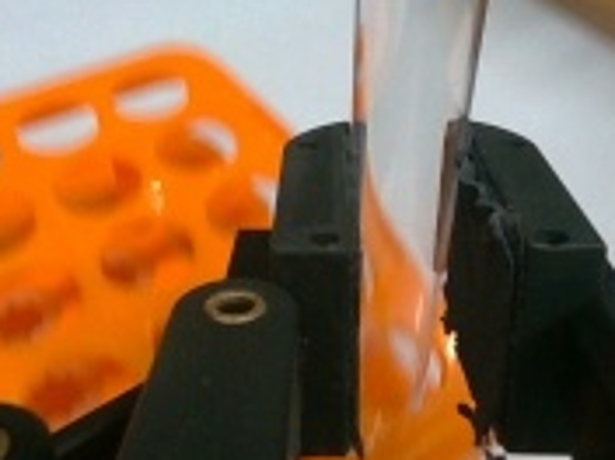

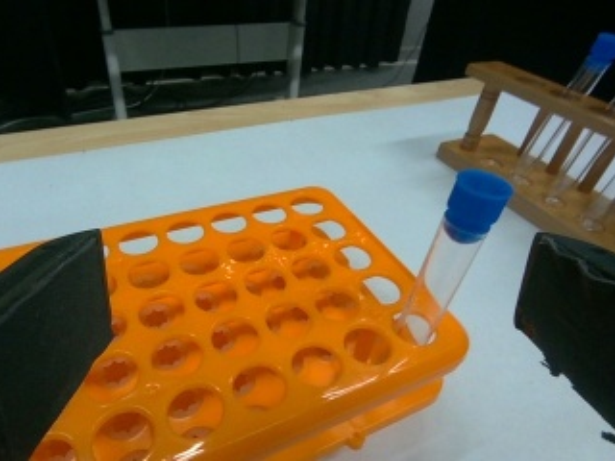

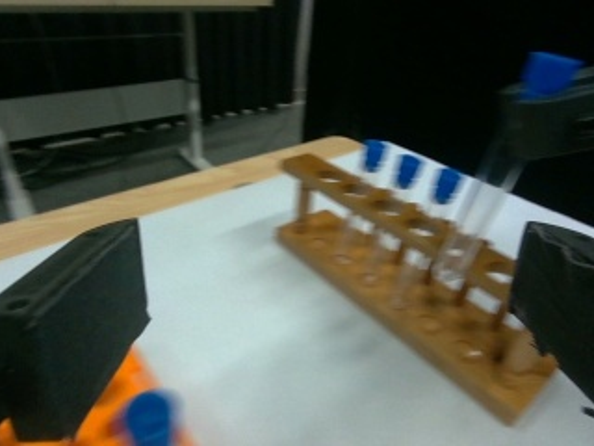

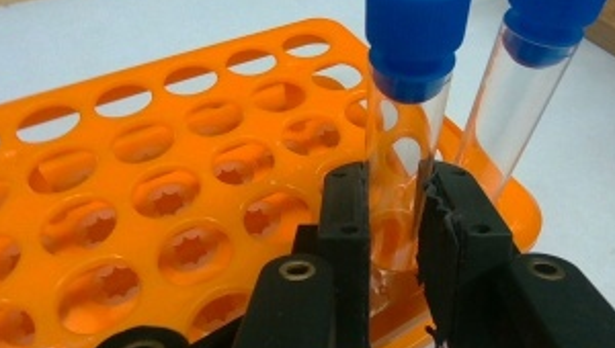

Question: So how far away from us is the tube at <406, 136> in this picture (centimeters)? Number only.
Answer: 6.8

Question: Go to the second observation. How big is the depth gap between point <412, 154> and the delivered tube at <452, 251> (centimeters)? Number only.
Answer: 25.6

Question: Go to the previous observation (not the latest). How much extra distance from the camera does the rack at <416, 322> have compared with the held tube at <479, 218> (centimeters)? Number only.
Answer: 10.4

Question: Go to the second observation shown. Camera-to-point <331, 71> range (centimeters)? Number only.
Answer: 249.1

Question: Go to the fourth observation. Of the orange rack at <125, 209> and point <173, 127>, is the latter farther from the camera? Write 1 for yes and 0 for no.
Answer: 1

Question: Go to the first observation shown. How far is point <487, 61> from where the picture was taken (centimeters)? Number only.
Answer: 27.8

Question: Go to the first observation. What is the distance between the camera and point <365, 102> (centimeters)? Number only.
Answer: 7.4

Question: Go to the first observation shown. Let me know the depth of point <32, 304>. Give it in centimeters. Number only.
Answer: 13.8

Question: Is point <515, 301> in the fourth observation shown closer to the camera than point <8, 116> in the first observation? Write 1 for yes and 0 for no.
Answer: 1

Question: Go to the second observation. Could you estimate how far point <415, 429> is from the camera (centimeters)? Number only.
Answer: 18.8

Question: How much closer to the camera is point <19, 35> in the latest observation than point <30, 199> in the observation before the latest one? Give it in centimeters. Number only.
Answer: 130.2

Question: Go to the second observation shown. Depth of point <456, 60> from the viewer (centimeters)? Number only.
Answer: 140.5

